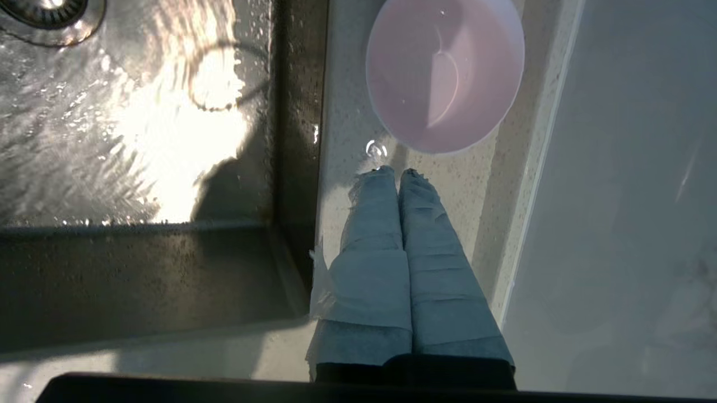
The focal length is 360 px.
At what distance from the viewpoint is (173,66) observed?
41.8 centimetres

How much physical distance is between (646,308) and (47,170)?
0.580 metres

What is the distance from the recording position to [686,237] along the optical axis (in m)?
0.209

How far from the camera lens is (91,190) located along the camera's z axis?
0.432m

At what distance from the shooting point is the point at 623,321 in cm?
24.5

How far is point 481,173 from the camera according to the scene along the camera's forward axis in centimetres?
33.3

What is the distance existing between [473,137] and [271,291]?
0.246m

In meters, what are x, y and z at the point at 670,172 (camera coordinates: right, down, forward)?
(0.187, -0.017, 0.216)

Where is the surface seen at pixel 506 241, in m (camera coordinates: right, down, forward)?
(0.130, 0.035, 0.319)

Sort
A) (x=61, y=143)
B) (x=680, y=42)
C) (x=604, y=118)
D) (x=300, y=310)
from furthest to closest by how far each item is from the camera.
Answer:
(x=61, y=143)
(x=300, y=310)
(x=604, y=118)
(x=680, y=42)

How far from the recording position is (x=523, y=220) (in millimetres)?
313

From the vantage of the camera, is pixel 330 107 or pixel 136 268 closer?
pixel 330 107

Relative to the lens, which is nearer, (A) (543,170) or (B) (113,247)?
(A) (543,170)

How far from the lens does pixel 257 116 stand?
1.506 feet

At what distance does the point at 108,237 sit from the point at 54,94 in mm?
169

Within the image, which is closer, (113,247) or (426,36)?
(426,36)

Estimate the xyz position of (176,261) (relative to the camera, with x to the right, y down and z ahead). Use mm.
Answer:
(-207, 68, 410)

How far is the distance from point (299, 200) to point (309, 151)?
0.063 m

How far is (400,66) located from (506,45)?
77 millimetres

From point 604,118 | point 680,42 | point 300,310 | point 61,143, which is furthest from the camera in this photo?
point 61,143

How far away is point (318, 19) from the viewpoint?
0.928 feet

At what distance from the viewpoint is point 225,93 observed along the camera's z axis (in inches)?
17.37

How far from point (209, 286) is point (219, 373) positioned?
8.7cm
